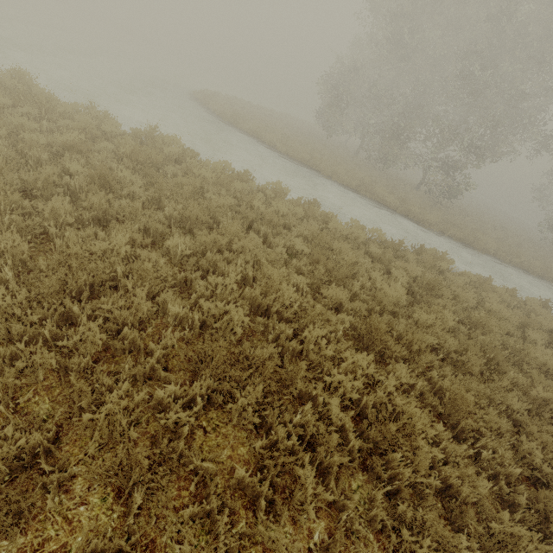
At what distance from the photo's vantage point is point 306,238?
7.70 m

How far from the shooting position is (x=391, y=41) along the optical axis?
749 inches

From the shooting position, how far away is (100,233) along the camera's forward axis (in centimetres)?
452

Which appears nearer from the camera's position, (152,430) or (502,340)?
(152,430)

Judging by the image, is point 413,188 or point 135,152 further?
point 413,188

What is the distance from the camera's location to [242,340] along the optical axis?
4062 mm

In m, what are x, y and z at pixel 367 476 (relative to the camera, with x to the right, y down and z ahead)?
(1.09, 2.40, 3.31)

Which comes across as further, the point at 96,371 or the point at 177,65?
the point at 177,65

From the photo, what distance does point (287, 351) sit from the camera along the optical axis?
423cm

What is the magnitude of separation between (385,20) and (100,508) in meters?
26.7

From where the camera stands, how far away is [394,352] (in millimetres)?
5000

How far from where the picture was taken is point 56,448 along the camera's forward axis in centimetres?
246

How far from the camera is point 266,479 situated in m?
2.74

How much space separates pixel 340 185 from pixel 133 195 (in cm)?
1314

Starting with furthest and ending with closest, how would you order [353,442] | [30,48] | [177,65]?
[177,65] > [30,48] > [353,442]

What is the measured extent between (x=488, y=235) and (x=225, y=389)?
2270cm

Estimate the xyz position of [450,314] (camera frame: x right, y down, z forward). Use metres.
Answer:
(3.90, 0.84, 6.20)

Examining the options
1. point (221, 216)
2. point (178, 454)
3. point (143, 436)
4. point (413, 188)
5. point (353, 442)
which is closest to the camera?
point (178, 454)

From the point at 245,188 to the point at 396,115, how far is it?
18.3 metres

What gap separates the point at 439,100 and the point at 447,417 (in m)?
28.9

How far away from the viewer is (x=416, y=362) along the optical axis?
5.07 m

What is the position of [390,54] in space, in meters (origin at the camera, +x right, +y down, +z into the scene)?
(7.92, -15.46, 19.28)

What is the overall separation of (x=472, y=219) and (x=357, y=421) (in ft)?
80.5
